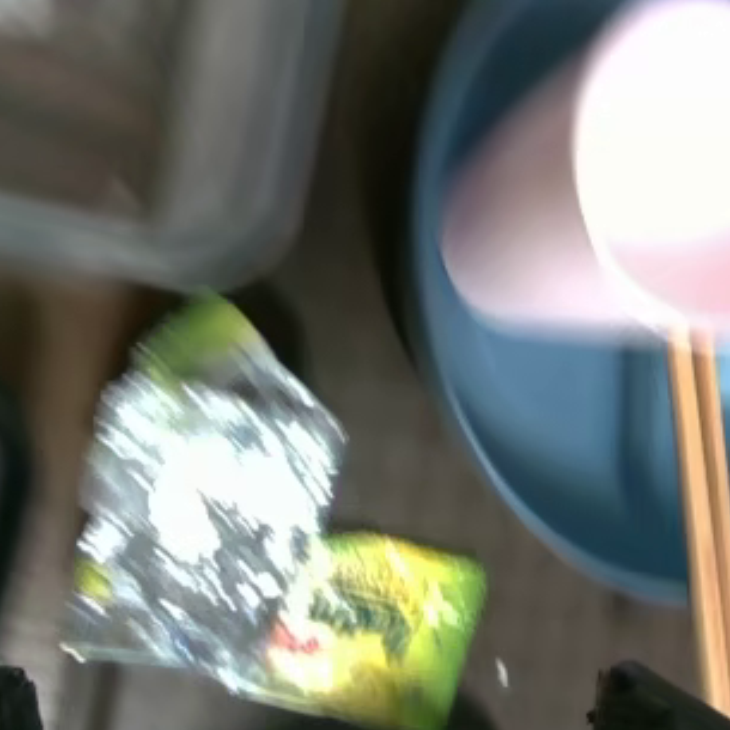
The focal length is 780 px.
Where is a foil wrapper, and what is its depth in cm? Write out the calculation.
Pixel: (216, 448)
Edges: (89, 466), (324, 515)
Size in pixels = sqrt((324 - 89)**2 + (515 - 466)**2) = 240 px
True size ~ 6.4 cm
Depth = focal length * true size / size in pixels = 780 * 6.4 / 240 = 20.8 cm
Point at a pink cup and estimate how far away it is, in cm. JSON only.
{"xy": [635, 221], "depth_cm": 18.1}
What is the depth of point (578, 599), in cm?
27.4
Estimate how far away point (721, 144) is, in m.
0.193
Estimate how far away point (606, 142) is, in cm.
17.2
